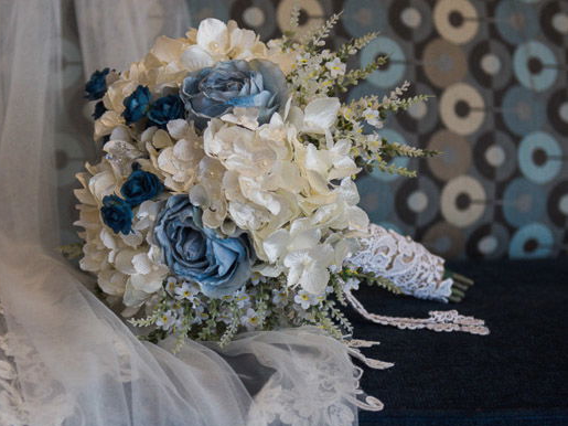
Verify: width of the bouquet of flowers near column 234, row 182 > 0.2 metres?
Yes.

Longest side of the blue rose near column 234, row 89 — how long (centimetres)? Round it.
8 centimetres.

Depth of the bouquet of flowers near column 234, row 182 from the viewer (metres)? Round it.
0.84 metres.

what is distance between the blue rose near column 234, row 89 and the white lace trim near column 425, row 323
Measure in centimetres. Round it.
29 centimetres.

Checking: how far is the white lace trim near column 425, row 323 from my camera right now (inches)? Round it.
39 inches.

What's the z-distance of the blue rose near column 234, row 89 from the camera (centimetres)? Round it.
85 centimetres.

